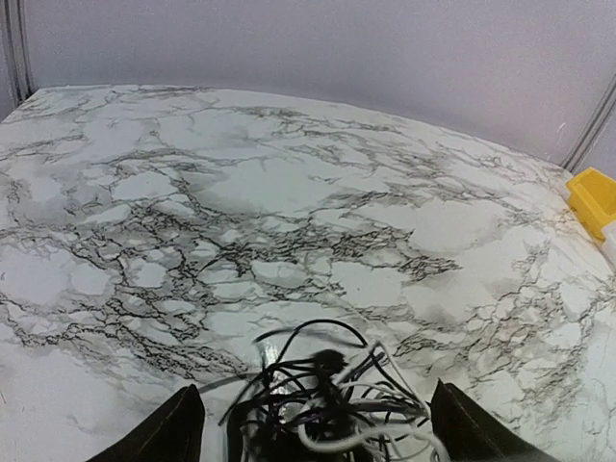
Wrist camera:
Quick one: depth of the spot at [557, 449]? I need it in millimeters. 160 millimeters
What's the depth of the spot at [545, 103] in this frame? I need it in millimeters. 530 millimeters
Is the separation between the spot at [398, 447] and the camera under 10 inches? Yes
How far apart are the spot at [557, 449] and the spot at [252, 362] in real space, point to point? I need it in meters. 0.236 meters
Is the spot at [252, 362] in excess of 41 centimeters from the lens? No
